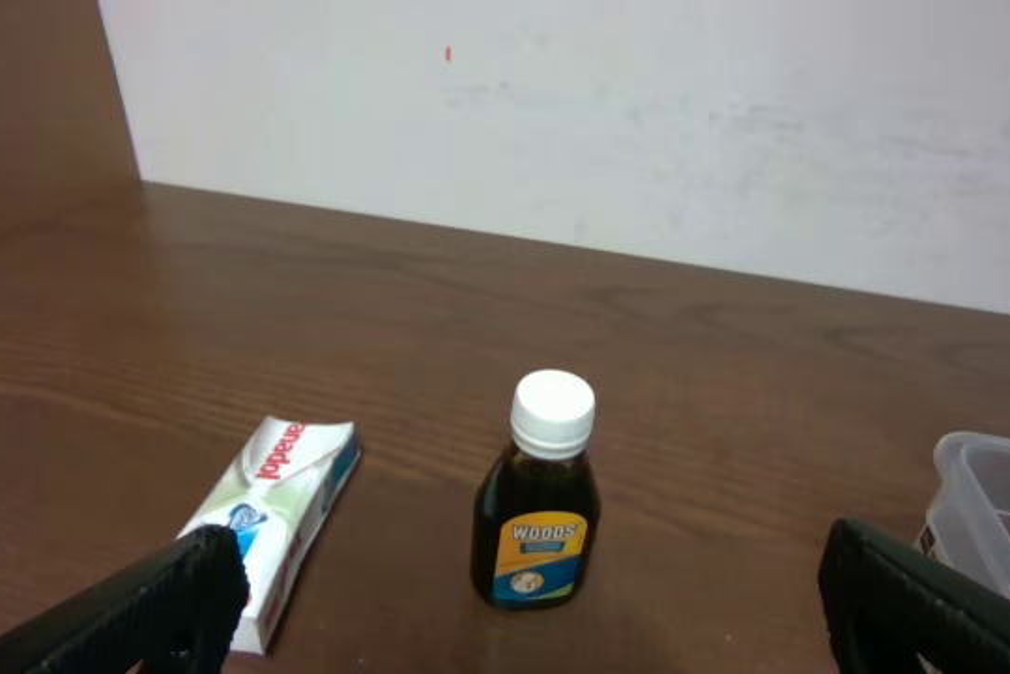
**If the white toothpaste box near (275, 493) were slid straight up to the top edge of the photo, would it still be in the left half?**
Yes

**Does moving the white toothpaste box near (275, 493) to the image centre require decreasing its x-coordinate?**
No

